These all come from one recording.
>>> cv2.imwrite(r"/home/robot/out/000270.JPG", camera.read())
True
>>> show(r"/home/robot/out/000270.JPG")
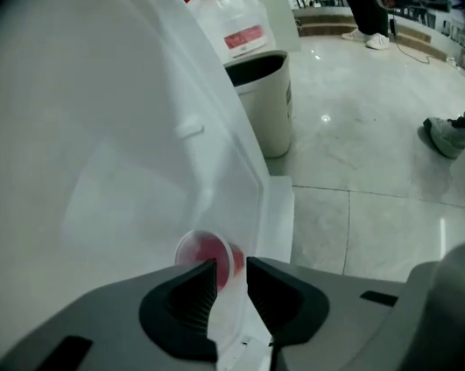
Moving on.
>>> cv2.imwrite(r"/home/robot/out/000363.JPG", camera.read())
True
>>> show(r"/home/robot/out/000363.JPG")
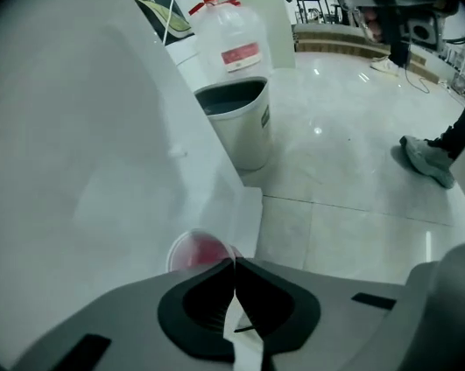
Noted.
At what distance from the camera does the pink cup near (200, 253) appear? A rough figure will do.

0.12 m.

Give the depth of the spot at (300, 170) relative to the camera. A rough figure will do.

0.34 m.

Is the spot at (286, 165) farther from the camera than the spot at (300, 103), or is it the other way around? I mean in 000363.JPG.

The spot at (300, 103).

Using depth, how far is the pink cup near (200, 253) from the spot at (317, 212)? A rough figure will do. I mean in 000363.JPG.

0.28 m.

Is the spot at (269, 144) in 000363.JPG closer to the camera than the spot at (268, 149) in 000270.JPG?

Nope.

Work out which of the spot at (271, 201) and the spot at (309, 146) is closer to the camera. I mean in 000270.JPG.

The spot at (271, 201).

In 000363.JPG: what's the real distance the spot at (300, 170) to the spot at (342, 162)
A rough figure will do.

0.13 m.

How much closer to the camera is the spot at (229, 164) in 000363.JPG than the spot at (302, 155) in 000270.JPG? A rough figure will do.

0.06 m.

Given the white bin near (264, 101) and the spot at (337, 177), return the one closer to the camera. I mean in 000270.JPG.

The white bin near (264, 101).

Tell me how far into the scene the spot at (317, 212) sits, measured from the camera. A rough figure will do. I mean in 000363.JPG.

0.27 m.

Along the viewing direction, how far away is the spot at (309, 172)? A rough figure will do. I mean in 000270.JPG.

0.27 m.

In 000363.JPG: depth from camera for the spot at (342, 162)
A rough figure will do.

0.31 m.

